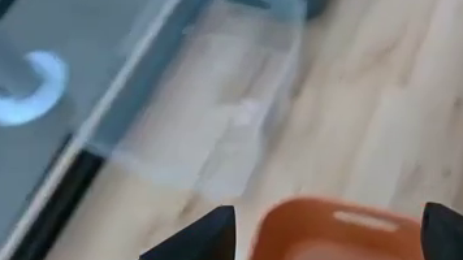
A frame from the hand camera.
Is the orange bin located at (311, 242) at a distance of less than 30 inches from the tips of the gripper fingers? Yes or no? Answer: Yes
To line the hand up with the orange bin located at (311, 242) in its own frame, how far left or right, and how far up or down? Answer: 0.3 inches to the right, 5.4 inches down
